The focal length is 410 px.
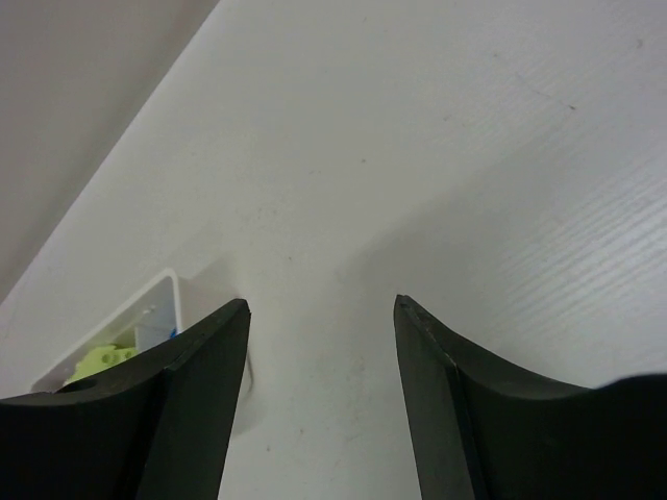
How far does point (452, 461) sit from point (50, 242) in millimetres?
743

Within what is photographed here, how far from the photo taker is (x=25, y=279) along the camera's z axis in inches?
27.00

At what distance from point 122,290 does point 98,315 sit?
57 millimetres

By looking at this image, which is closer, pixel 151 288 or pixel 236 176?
pixel 151 288

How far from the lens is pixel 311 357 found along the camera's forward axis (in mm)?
271

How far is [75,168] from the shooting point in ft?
1.955

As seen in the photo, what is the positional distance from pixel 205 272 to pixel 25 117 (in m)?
0.364

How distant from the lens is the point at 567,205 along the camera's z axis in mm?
196

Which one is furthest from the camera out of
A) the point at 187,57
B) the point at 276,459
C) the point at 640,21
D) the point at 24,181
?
the point at 24,181

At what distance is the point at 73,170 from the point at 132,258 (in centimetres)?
24.5

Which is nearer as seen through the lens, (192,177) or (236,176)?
(236,176)

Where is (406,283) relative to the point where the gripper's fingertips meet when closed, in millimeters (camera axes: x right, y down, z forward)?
(47, -1, 90)

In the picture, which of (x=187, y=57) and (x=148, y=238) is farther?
(x=187, y=57)

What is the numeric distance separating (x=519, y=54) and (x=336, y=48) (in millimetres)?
149

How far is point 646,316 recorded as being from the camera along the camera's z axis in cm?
16.8

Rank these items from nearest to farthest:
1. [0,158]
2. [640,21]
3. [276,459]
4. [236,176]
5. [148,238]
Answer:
[640,21], [276,459], [236,176], [148,238], [0,158]

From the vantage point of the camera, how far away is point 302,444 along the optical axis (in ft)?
0.851

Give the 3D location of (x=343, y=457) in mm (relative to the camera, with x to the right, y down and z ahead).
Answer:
(5, 120, 239)

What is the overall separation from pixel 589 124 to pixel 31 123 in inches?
24.20

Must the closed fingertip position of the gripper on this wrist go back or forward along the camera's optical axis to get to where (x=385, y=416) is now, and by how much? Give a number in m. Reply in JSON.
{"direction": "forward", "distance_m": 0.080}

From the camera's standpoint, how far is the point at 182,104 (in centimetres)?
46.4

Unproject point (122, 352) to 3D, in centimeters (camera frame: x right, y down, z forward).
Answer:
(-16.7, 7.8, 32.1)

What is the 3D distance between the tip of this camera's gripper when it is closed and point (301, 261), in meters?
0.147

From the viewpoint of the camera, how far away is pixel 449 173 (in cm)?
23.8

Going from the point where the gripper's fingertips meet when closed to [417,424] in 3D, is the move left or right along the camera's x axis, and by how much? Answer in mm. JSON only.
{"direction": "right", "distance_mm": 27}

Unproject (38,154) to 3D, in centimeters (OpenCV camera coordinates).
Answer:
(-40.7, -13.5, 55.8)

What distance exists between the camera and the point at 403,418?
22.2 cm
